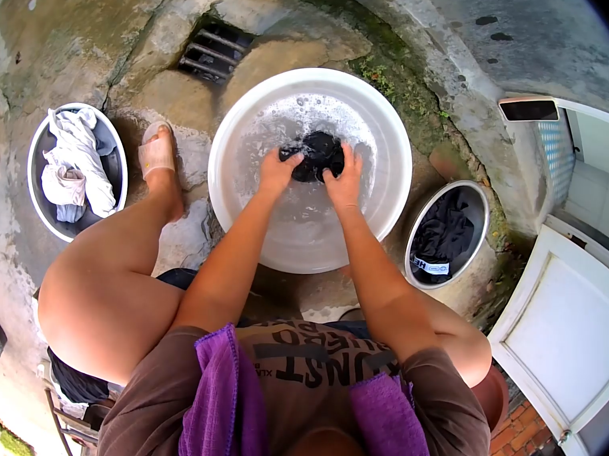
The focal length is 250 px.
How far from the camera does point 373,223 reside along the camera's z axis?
55.6 centimetres

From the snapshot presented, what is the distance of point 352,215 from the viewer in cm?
48.0

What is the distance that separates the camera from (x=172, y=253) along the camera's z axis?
61.7cm

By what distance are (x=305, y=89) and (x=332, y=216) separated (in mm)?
277

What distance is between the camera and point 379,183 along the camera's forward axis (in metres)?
0.546

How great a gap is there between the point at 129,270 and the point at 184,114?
44.4cm

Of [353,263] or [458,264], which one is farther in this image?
[458,264]

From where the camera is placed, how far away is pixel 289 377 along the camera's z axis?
195 millimetres

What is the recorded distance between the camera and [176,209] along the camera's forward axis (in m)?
0.527

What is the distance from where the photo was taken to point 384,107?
40.6cm

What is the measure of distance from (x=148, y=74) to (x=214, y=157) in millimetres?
381

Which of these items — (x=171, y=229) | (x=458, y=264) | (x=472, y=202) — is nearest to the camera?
(x=171, y=229)

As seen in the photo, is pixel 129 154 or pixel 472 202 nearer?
pixel 129 154

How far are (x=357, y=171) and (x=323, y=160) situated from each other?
0.074 meters

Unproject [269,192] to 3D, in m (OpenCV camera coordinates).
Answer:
(-0.059, -0.060, 0.418)

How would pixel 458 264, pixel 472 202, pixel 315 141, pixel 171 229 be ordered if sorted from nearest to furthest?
pixel 315 141, pixel 171 229, pixel 472 202, pixel 458 264

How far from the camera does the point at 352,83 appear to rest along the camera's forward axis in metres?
0.379

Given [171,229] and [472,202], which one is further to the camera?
[472,202]

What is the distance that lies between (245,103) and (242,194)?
0.609 ft

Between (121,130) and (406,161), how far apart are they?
68.6cm

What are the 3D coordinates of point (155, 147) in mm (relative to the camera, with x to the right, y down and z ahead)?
(-343, -191, 476)

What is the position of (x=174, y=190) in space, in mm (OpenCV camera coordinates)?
(-296, -86, 504)

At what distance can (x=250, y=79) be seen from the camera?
51.5 cm
